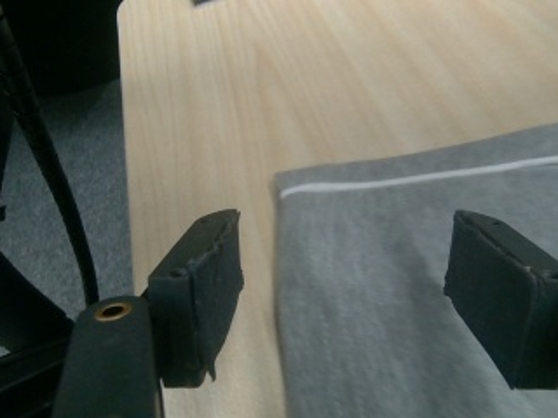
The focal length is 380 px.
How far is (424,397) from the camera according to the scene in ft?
0.339

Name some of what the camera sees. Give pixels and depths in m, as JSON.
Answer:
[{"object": "grey cloth", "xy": [394, 291], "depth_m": 0.120}]

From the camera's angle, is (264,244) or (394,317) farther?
(264,244)

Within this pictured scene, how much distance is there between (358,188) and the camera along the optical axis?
0.143 m

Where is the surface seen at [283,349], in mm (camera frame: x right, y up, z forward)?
(2, -43, 117)

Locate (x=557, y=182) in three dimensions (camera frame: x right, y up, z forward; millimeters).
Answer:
(103, 10, 131)

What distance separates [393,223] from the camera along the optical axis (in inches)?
5.23

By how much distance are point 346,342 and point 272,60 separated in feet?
0.460

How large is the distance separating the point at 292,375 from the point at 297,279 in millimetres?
30

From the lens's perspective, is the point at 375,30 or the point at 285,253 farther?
the point at 375,30

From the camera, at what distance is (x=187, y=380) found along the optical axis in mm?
71

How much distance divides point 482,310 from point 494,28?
164 mm

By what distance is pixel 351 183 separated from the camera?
0.144m

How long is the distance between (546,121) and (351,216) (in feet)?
0.302

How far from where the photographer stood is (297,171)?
0.152 meters

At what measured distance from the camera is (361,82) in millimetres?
174

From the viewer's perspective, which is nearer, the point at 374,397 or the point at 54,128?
the point at 374,397

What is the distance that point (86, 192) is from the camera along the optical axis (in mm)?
1119
